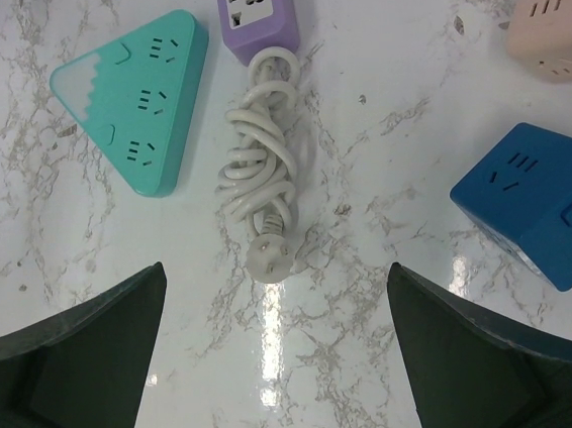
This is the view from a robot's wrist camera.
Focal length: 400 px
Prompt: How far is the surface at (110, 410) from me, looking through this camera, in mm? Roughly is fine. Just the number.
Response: 101

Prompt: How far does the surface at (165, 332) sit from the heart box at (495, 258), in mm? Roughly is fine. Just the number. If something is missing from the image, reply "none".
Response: none

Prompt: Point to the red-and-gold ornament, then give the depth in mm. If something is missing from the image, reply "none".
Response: none

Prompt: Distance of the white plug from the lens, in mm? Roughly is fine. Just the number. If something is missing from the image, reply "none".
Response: 272

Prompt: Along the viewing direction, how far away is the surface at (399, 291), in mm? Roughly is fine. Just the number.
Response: 135

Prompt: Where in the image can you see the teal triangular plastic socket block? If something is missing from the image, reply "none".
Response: (135, 98)

